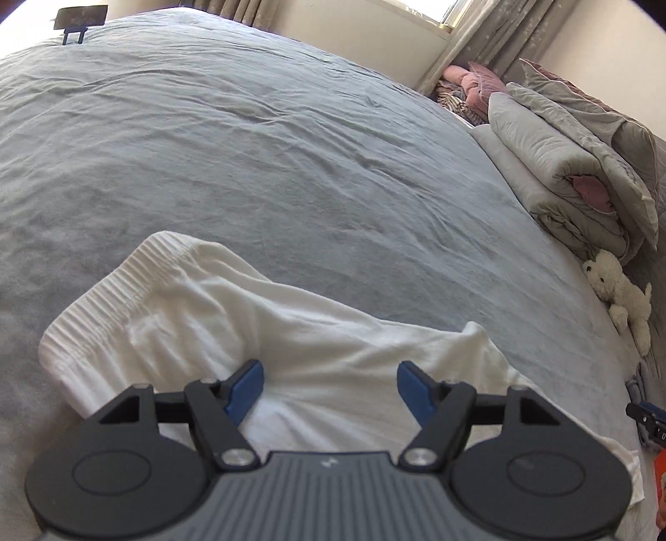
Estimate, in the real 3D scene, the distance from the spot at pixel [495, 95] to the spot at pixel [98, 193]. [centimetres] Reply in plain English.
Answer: The Euclidean distance from the spot at pixel [495, 95] to the spot at pixel [98, 193] measures 126.8 centimetres.
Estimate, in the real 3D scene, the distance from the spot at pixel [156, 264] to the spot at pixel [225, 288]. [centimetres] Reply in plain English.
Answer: The Euclidean distance from the spot at pixel [156, 264] to the spot at pixel [225, 288] measures 4.1 centimetres.
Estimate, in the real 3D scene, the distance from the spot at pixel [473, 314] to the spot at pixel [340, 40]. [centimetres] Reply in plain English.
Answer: The Euclidean distance from the spot at pixel [473, 314] to the spot at pixel [340, 40] measures 237.6 centimetres.
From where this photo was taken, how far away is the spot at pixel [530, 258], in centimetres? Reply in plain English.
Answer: The depth of the spot at pixel [530, 258] is 45.5 centimetres.
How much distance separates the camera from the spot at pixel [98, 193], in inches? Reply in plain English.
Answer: From the lens, the spot at pixel [98, 193] is about 7.2 inches away.
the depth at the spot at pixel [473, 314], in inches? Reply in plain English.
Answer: The spot at pixel [473, 314] lies at roughly 11.0 inches from the camera.
